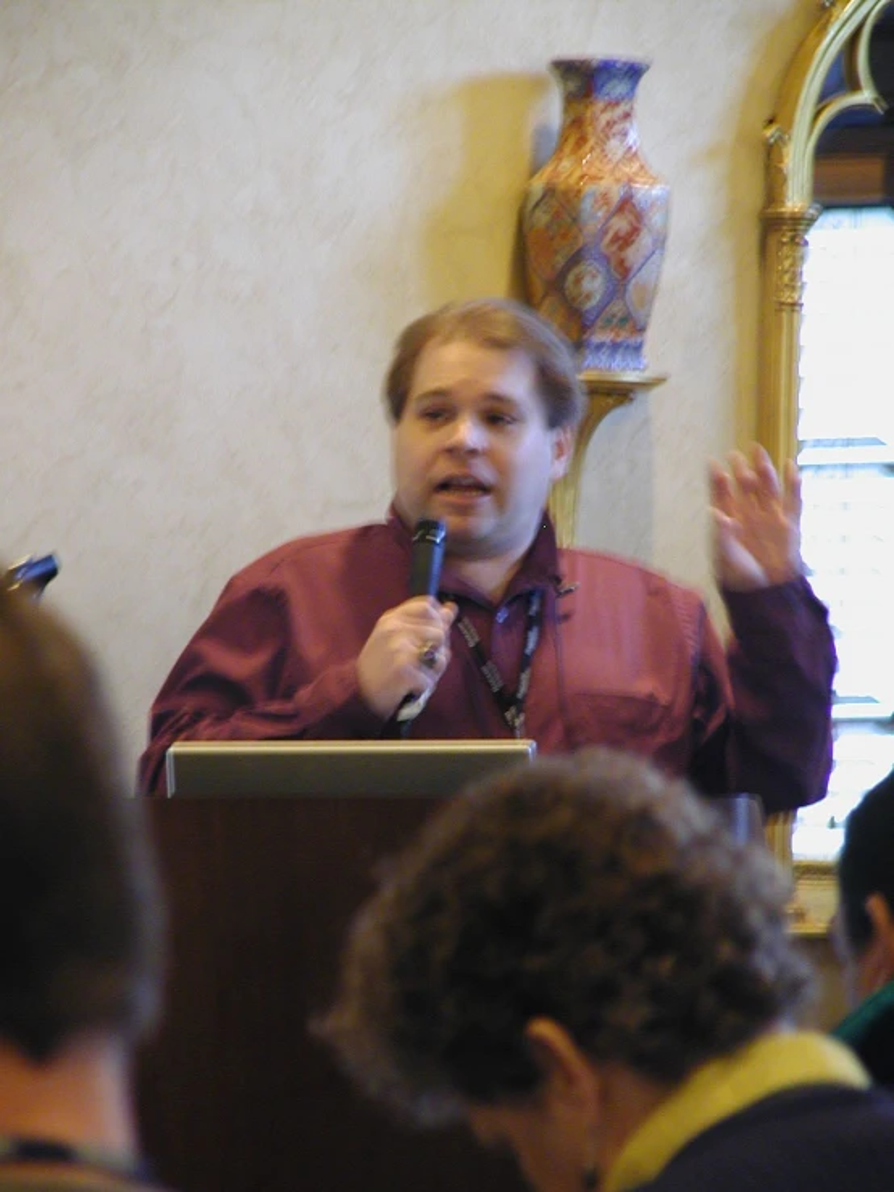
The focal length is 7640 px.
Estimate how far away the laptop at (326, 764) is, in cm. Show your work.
Opposite edges: (165, 757), (529, 757)
Physical span ≈ 29.7 cm
Span in the image = 529 - 165 = 364 px
Distance = focal length × physical span / span in the image = 7640 × 29.7 / 364 = 623.4 cm
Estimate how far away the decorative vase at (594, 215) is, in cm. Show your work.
Opposite edges: (617, 57), (584, 368)
Physical span ≈ 30.9 cm
Span in the image = √((617 - 584)² + (368 - 57)²) = 313 px
Distance = focal length × physical span / span in the image = 7640 × 30.9 / 313 = 754.2 cm
